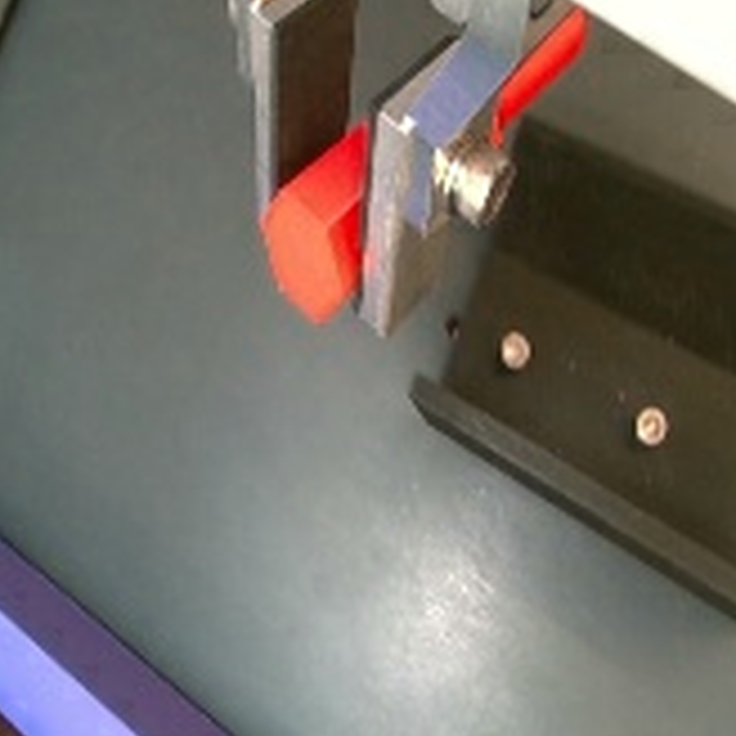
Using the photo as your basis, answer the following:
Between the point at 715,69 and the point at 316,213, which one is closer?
the point at 715,69

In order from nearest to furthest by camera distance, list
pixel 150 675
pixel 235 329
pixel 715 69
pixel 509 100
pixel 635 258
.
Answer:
1. pixel 715 69
2. pixel 509 100
3. pixel 635 258
4. pixel 150 675
5. pixel 235 329

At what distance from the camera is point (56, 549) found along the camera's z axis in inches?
12.07

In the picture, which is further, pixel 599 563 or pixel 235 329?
pixel 235 329

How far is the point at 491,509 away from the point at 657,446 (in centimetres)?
6.0

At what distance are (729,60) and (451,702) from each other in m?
0.226

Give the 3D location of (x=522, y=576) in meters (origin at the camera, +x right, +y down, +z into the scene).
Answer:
(0.057, 0.058, 0.266)

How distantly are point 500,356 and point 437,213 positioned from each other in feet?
0.512

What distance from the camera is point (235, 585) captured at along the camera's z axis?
0.942 ft

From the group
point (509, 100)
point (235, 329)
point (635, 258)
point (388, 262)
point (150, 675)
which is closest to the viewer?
point (388, 262)

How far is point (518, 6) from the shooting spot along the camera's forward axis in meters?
0.105

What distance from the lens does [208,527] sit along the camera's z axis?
11.55 inches

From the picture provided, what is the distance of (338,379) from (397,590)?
0.068 meters

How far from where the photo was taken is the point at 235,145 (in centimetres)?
31.9

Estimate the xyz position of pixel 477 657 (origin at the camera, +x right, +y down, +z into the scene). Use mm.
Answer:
(40, 81, 264)

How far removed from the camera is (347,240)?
143 mm

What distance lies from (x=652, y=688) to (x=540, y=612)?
0.041 m

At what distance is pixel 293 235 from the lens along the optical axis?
0.468 ft

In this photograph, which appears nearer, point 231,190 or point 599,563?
point 599,563

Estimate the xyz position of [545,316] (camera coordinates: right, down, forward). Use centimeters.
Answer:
(6.6, -1.5, 27.2)

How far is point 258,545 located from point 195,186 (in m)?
0.127

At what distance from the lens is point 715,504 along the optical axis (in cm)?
25.0

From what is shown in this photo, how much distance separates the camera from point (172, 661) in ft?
0.943
